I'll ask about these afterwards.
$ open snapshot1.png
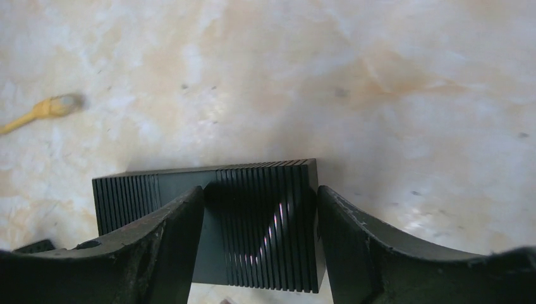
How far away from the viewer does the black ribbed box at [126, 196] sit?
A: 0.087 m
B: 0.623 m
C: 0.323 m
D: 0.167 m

D

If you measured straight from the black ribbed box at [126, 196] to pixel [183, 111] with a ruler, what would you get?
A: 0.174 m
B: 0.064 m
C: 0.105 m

B

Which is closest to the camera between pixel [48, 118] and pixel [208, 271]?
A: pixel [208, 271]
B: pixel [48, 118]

A

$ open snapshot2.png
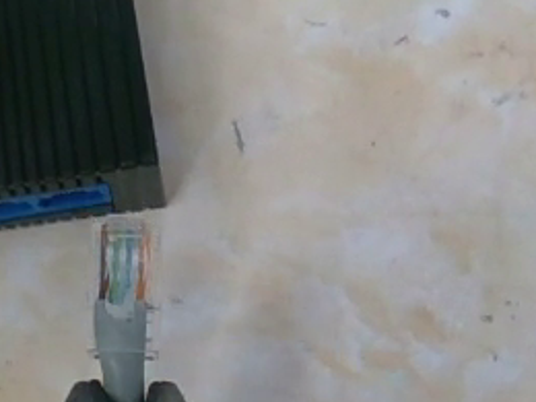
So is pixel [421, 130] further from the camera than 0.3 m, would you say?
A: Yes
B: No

B

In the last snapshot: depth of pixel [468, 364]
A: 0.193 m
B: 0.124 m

A

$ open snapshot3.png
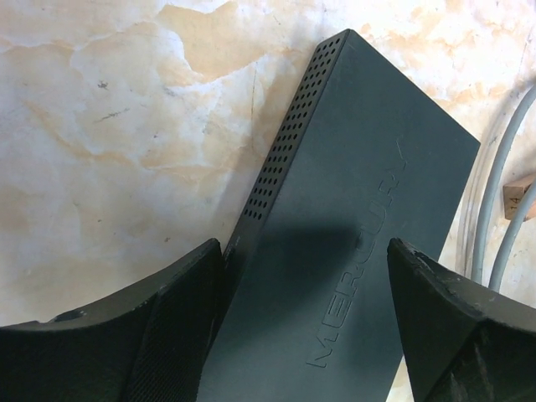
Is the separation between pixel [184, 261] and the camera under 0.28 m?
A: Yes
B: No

A

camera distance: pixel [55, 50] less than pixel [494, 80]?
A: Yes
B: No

A

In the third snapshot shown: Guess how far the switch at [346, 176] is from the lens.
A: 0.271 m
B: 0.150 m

B

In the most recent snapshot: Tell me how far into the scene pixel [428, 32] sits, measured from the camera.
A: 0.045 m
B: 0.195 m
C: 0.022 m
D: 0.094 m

B

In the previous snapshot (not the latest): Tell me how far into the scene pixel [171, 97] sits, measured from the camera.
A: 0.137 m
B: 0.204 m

B

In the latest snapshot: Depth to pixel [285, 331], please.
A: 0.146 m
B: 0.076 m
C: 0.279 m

A

